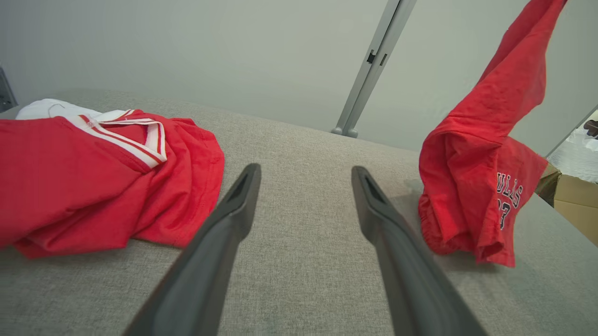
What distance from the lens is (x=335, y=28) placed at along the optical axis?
0.55 metres

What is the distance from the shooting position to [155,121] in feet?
0.83

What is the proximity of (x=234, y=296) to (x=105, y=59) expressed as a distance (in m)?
0.66

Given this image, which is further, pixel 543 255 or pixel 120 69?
pixel 120 69

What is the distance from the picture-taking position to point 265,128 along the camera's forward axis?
1.249 feet

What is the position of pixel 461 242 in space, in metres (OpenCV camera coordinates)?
(0.179, 0.091, 0.244)

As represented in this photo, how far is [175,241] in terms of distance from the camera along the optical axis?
179 millimetres

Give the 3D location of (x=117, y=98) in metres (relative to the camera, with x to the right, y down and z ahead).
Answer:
(-0.276, -0.094, 0.338)

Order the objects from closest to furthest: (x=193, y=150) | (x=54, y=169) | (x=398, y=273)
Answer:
(x=398, y=273) → (x=54, y=169) → (x=193, y=150)

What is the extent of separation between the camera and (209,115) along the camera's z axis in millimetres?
364

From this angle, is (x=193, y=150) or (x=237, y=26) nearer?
(x=193, y=150)

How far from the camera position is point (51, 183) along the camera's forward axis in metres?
0.14

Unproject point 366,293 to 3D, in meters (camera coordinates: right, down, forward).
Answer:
(0.061, 0.119, 0.199)

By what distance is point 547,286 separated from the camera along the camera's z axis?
0.27 m

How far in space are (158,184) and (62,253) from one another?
0.268 ft

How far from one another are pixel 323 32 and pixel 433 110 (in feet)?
1.45

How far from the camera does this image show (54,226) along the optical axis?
13.2 cm

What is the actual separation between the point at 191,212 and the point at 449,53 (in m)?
0.75

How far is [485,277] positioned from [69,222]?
0.39 metres

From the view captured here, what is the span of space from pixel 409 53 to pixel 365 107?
18.4cm

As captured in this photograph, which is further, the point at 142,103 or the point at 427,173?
the point at 142,103

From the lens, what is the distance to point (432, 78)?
2.175 feet

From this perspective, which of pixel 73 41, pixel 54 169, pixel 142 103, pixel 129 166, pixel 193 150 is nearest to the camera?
pixel 54 169
